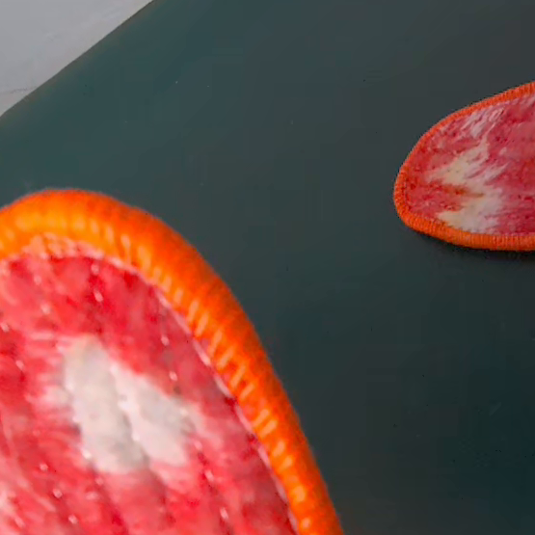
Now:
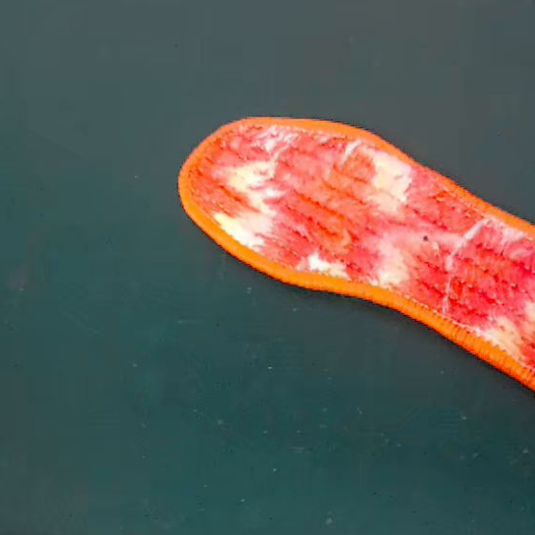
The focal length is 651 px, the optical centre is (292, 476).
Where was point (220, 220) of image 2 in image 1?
[445, 218]
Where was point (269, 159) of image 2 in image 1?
[479, 143]
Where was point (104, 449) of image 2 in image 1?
[382, 470]
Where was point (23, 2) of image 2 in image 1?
[209, 117]
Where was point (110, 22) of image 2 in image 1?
[288, 97]
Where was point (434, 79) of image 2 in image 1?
out of view
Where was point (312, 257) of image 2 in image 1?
out of view
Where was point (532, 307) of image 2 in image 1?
out of view
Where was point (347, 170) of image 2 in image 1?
out of view
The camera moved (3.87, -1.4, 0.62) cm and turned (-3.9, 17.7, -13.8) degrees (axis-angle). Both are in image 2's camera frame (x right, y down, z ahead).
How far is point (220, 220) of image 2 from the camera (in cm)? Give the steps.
Match in image 1: (445, 218)
Lens distortion: small, but non-square pixels can throw off triangulation
Depth by eye: about 31.2 cm
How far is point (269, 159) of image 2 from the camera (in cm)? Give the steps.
Match in image 1: (479, 143)
Lens distortion: small, but non-square pixels can throw off triangulation
Depth by eye: about 31.4 cm
